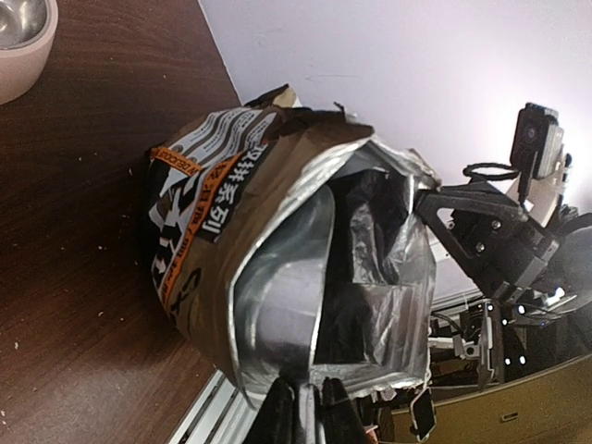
closer one (the spot at pixel <369, 276>, the spot at pixel <529, 49>): the spot at pixel <369, 276>
Euclidean distance the spot at pixel <529, 49> to the spot at pixel <419, 342>: 736 millimetres
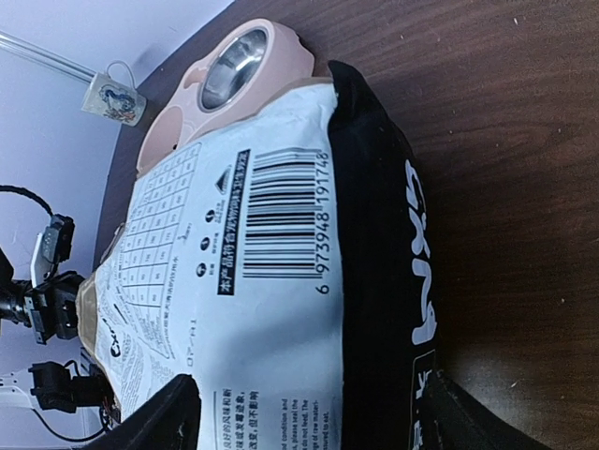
closer one (the spot at pixel <459, 112>, the spot at pixel <188, 289>): the spot at pixel <188, 289>
Euclidean distance the spot at pixel <301, 67> to the spot at pixel <459, 112>: 172 millimetres
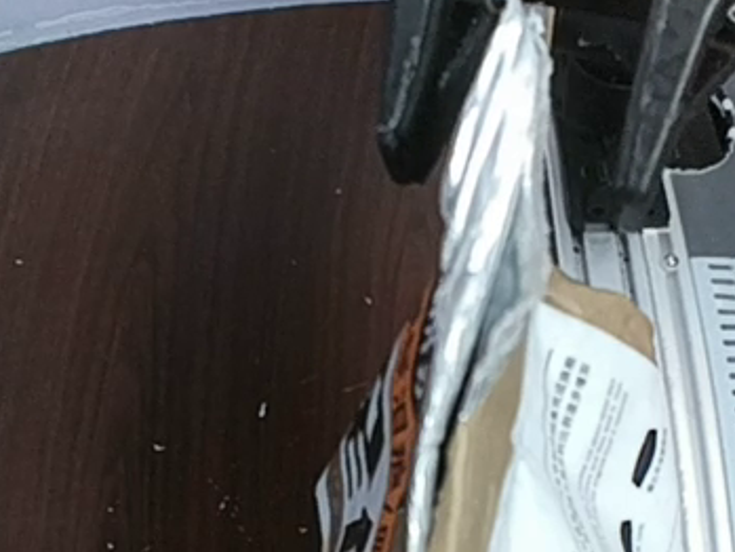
closer one (the spot at pixel <211, 338>, the spot at pixel <597, 477>): the spot at pixel <597, 477>
Euclidean distance the spot at pixel <154, 169> to the spot at pixel <677, 268>: 378 millimetres
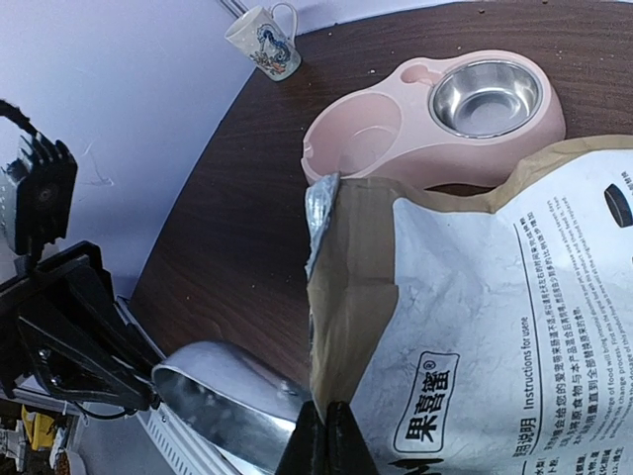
closer one (the spot at pixel <387, 106>, the spot at pixel <355, 77>): the spot at pixel <387, 106>
Euclidean distance the spot at pixel <172, 50> to the spot at pixel <295, 151>: 426 millimetres
